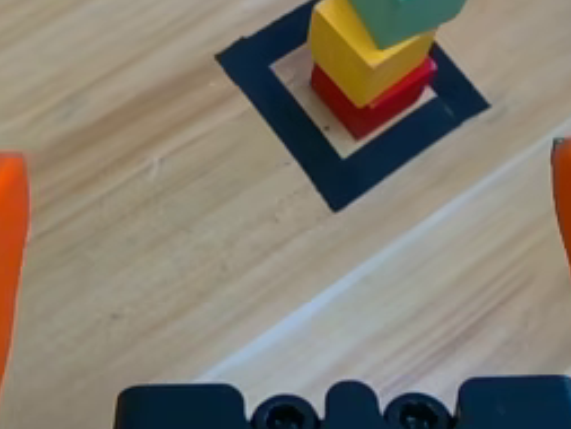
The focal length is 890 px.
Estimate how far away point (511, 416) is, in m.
0.08
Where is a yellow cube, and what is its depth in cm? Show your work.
Location: (341, 48)
Opposite edges: (309, 30), (406, 73)
Apparent size = √((406 - 309)² + (73 - 30)²) = 106 px
Actual size ≈ 4.8 cm
Distance from the camera = focal length × actual size / apparent size = 890 × 4.8 / 106 = 40.3 cm
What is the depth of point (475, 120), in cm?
45.0
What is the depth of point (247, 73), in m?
0.46
